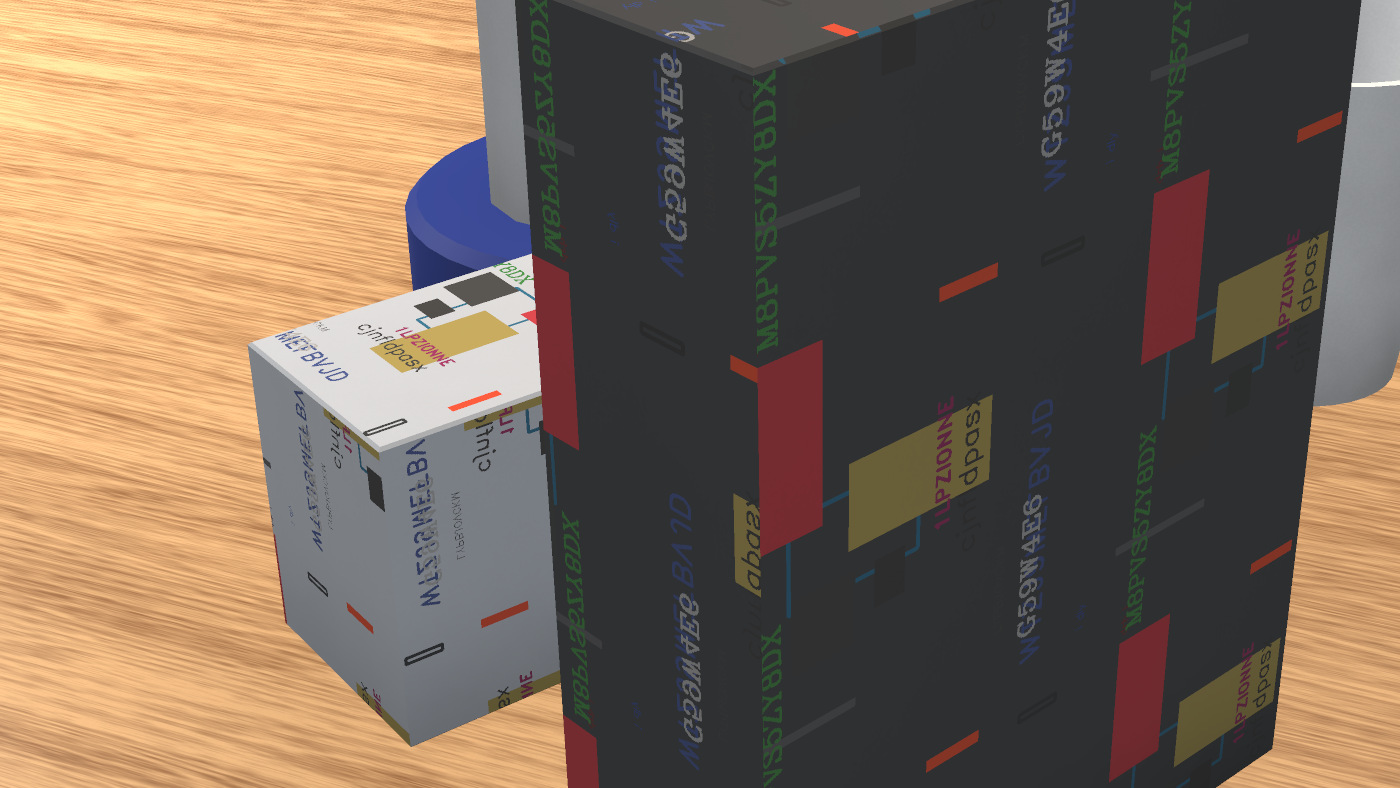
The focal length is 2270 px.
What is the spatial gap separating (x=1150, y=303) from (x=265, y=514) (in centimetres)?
29.0

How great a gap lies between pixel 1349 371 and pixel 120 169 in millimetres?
450

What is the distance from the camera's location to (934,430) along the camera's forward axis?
1.292ft

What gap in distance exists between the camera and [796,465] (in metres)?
0.372

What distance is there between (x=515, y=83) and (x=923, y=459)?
0.322 meters

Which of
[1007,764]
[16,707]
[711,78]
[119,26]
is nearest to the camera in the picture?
[711,78]

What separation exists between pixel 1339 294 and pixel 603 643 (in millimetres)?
303

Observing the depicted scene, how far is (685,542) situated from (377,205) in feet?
1.450

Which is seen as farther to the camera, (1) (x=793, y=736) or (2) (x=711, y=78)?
(1) (x=793, y=736)

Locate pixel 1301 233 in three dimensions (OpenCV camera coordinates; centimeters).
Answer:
(11.9, -3.2, 45.1)

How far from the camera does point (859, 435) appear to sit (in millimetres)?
381

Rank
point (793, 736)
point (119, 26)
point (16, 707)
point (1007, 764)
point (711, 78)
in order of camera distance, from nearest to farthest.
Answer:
point (711, 78), point (793, 736), point (1007, 764), point (16, 707), point (119, 26)

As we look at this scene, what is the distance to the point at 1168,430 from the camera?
0.444 meters

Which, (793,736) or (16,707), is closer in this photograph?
(793,736)

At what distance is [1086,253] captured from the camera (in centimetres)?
40.5

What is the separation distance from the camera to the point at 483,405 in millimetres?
508

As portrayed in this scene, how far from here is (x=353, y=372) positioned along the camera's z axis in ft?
1.718

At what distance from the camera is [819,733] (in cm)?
40.3

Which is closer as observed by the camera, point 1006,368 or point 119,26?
point 1006,368

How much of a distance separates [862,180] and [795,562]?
67 millimetres

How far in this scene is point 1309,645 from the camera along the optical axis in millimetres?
559

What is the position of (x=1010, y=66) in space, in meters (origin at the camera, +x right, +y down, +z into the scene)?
(0.051, -0.054, 0.373)

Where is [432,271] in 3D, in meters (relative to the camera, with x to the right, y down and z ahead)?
(-0.083, -0.038, 0.705)
